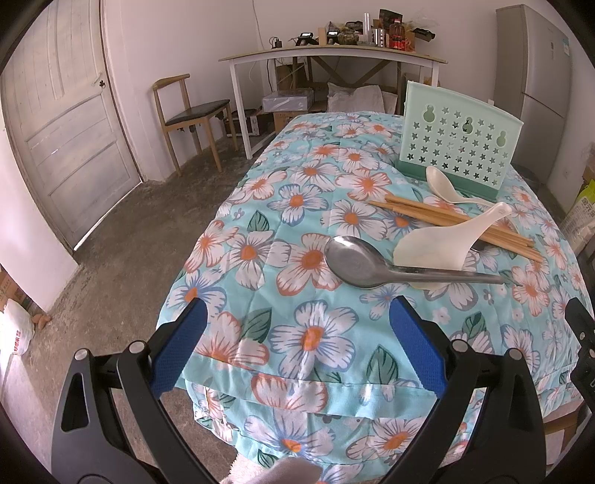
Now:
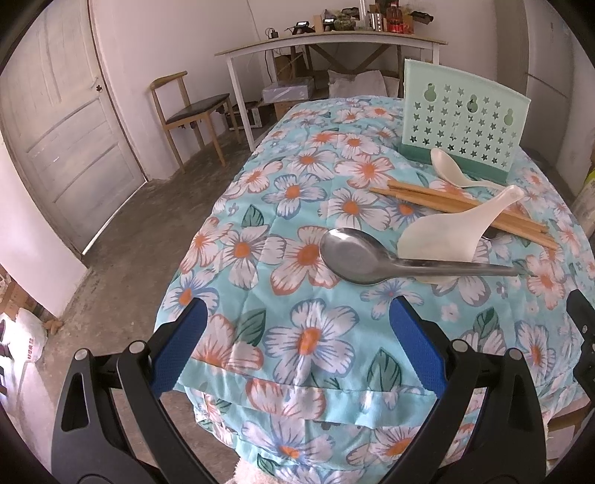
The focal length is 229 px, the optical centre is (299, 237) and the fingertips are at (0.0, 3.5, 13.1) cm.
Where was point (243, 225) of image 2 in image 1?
[249, 230]
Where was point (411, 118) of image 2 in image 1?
[409, 137]
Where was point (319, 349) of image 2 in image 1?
[322, 345]
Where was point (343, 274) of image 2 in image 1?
[345, 278]
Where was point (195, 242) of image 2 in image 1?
[200, 243]
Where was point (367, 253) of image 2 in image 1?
[367, 260]
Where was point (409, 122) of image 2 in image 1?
[408, 141]
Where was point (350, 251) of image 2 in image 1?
[352, 258]
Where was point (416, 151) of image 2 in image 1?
[412, 168]
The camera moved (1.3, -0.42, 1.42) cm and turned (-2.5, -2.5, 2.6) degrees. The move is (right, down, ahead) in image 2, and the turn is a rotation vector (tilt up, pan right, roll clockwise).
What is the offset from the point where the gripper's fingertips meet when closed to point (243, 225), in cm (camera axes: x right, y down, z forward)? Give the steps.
In image 1: (249, 230)
Lens distortion: small
Without the rotation = (249, 230) rotated by (2.5, 2.5, -2.6) degrees = (259, 222)
Shift in x = 259 - 243 = 16 px
Pixels from centre = 259 - 299 = -40 px
Depth = (focal length · move right - pixels from centre · move ahead) / shift = (229 · 1.3 - (-40) · 1.42) / 16 = (297.7 - (-56.8)) / 16 = 354.5 / 16 = 22.2 cm
Right of the camera = (x - centre x) · depth / focal length = (243 - 299) · 22.2 / 229 = -5.4 cm
Down from the camera = (y - centre y) · depth / focal length = (225 - 237) · 22.2 / 229 = -1.2 cm
Offset = (right, down, depth) - fingertips = (-5.4, -1.2, 22.2) - (0.0, 3.5, 13.1) = (-5.4, -4.7, 9.1) cm
Would closing now pinch that exact spot? no
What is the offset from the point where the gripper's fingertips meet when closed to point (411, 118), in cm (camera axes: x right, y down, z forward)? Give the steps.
In image 1: (409, 137)
Lens distortion: too large to triangulate
Depth by eye ≈ 24.0 cm
Right of the camera ≈ 14.4 cm
Down from the camera ≈ -15.2 cm
Offset = (right, down, depth) - fingertips = (14.4, -15.2, 24.0) - (0.0, 3.5, 13.1) = (14.4, -18.7, 10.9) cm
Would closing now pinch that exact spot? no
